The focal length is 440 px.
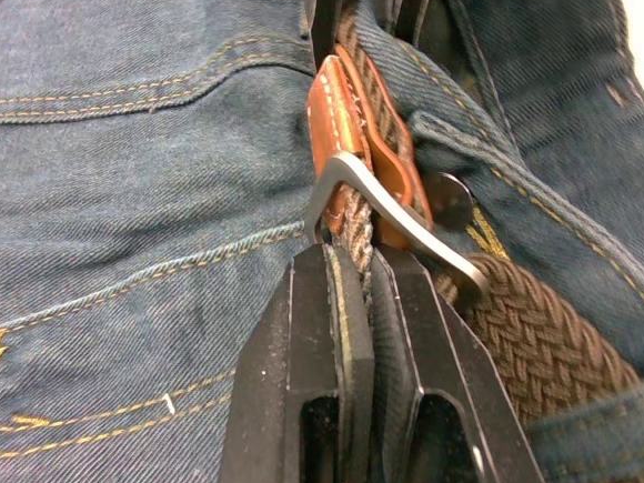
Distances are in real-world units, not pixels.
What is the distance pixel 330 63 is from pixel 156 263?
67 mm

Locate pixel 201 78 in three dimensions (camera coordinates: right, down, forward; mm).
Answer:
(-38, -52, 138)

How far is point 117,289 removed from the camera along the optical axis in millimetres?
114

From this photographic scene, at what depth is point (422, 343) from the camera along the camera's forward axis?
63 mm

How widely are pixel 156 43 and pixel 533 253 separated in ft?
0.44

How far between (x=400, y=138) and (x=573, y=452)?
6.6cm

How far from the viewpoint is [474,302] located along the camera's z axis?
0.09 m

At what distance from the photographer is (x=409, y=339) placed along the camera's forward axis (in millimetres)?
63

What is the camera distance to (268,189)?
0.388 feet

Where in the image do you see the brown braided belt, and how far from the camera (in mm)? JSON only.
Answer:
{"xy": [531, 351], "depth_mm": 79}

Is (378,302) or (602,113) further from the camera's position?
(602,113)

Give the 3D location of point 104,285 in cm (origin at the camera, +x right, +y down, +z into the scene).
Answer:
(-5.7, 1.2, 11.6)

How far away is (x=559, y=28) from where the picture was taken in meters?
0.11

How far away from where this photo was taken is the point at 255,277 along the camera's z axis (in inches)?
4.28

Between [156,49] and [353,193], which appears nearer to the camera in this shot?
[353,193]

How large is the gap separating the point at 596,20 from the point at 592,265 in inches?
2.60

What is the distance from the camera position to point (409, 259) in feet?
0.26

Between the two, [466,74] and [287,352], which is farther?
[466,74]
